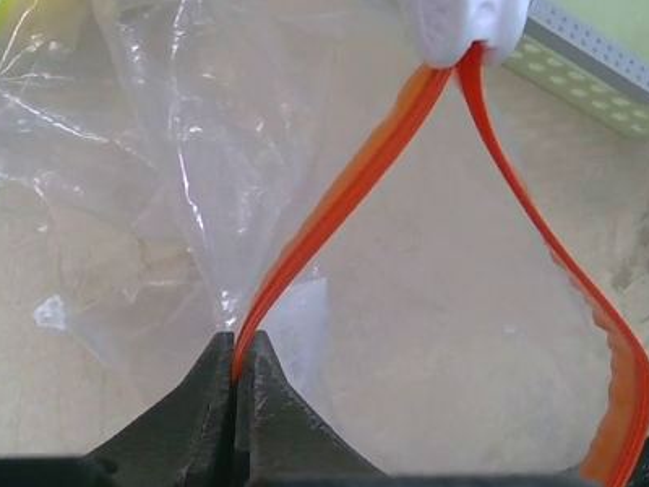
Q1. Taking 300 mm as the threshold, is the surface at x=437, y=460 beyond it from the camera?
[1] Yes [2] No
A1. 1

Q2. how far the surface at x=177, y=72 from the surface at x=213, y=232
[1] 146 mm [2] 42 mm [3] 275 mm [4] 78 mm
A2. 4

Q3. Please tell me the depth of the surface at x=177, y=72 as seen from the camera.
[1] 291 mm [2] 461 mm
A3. 1

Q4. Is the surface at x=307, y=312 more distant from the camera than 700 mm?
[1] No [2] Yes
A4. 1

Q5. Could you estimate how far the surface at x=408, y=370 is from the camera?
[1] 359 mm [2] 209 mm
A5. 1

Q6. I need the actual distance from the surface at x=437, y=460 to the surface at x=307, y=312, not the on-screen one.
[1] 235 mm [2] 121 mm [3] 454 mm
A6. 2

